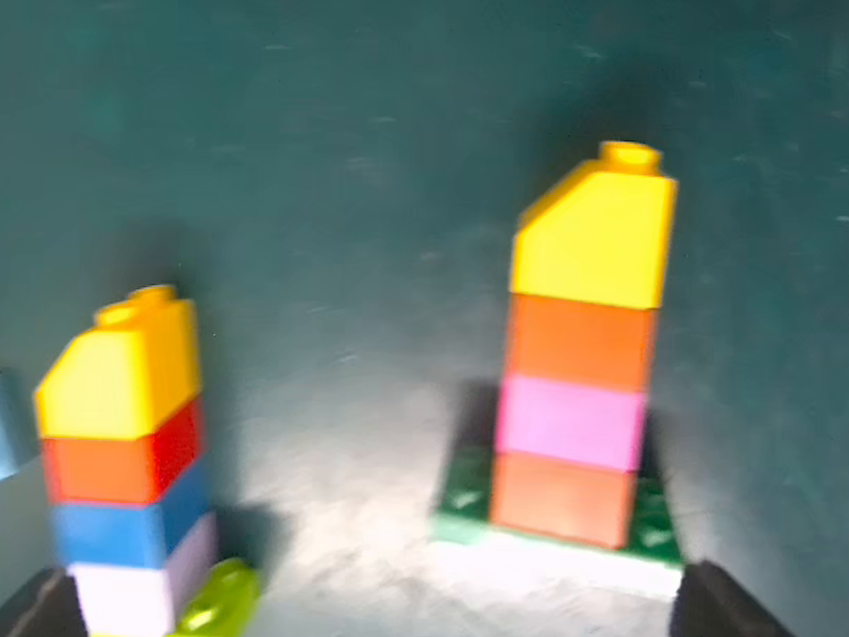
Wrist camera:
Q1. Camera distance of the blue brick near x=105, y=531?
A1. 21 cm

Q2. Ignore everything else; how wide is the top yellow brick near x=593, y=239?
A2. 3 cm

Q3. I need the width of the lilac brick near x=572, y=422.
A3. 2 cm

Q4. please estimate depth for the top yellow brick near x=593, y=239
A4. 16 cm

